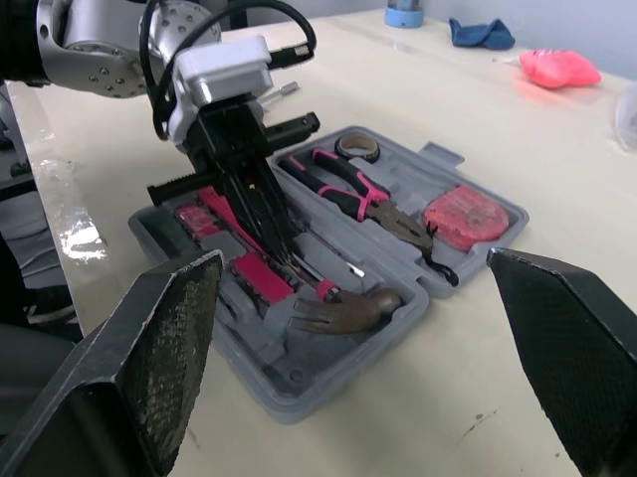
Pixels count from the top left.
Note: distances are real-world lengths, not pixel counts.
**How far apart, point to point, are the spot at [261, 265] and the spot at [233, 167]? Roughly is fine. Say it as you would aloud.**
Seven centimetres

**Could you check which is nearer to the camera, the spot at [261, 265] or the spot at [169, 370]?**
The spot at [169, 370]

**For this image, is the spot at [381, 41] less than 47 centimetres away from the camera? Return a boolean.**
False

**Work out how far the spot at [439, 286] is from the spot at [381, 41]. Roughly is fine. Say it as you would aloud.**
Sixty-one centimetres

